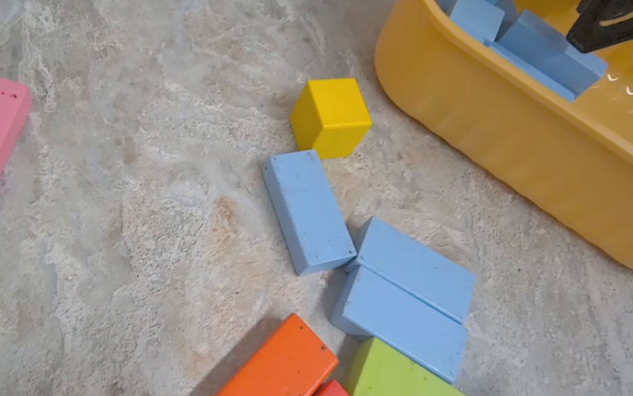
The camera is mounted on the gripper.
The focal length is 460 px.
- Checking: how far is the coloured blocks near (271, 386) from my camera right now?
- Approx. 18.9 cm.
- Is the point at (19, 327) more than 7 cm from where the picture was taken?
- Yep.
- Report the depth value at the yellow tray near (553, 167).
- Approx. 27.9 cm.
- Tell me which of the tabletop near (53, 272) and the point at (574, 8) sits nearer to the lens.
- The tabletop near (53, 272).
